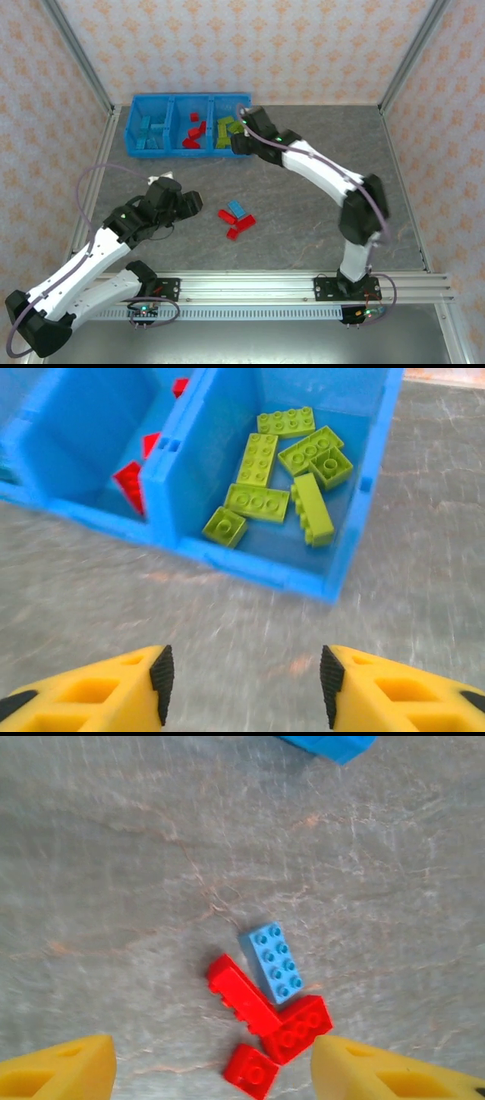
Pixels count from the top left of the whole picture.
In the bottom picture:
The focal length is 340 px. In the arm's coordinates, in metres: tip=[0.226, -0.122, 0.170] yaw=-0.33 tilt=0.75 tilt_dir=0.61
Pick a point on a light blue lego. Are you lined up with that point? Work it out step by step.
Light blue lego: pixel (277, 962)
Where the gripper would land if lowered vertically: (105, 1005)
Offset right in the image ~ 0.136 m
Offset up in the image ~ 0.030 m
Image right, in the arm's axes = (cos(yaw), sin(yaw)) = (cos(-0.33), sin(-0.33)) = (0.946, -0.324)
Image up, in the arm's axes = (-sin(yaw), cos(yaw)) = (0.324, 0.946)
Move = offset right * image right + offset up * image up = 0.136 * (0.946, -0.324) + 0.030 * (0.324, 0.946) = (0.138, -0.016) m
New position = tip + move = (0.226, -0.122) + (0.138, -0.016) = (0.364, -0.138) m
Length of the move = sqrt(0.138**2 + (-0.016)**2) = 0.139 m
Lined up (within 0.02 m)? 0.139 >= 0.02, so no
